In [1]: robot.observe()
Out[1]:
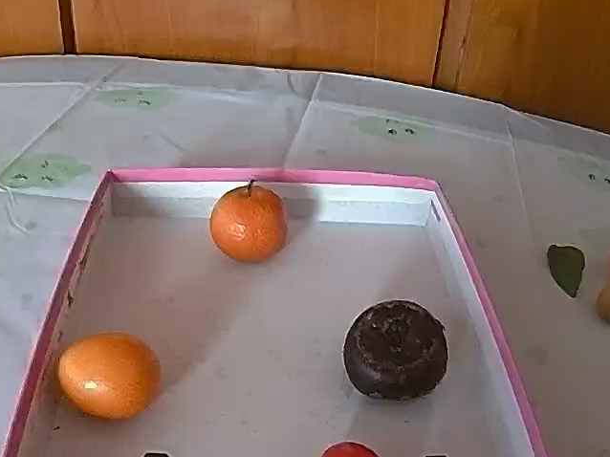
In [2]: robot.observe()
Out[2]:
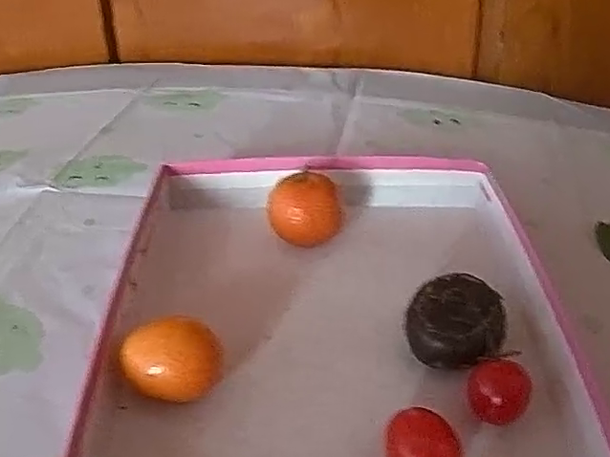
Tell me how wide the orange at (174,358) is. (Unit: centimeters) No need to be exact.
4
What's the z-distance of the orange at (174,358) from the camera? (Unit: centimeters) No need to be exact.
22
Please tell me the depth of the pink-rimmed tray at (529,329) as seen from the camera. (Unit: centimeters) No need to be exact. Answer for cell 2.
26
